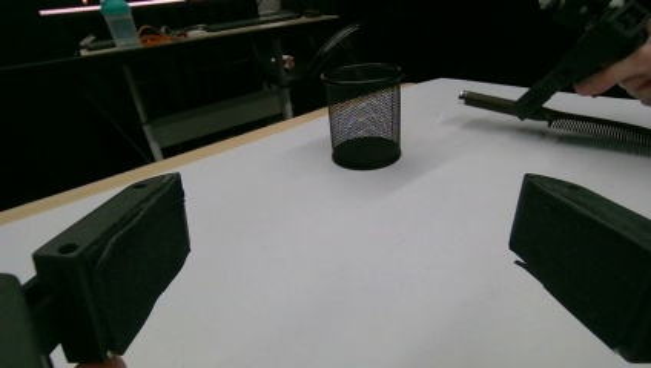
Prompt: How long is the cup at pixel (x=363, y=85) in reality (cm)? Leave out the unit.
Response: 12.0

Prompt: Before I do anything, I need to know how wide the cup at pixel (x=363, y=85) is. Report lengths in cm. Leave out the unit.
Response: 7.8

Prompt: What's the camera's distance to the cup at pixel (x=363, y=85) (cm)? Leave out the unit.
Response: 32.9

